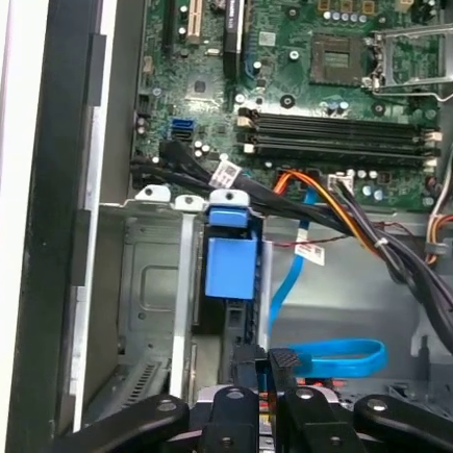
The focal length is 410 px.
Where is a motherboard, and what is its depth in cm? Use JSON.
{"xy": [276, 52], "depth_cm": 33.6}
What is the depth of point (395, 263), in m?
0.267
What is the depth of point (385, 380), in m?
0.338
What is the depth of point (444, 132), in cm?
34.5
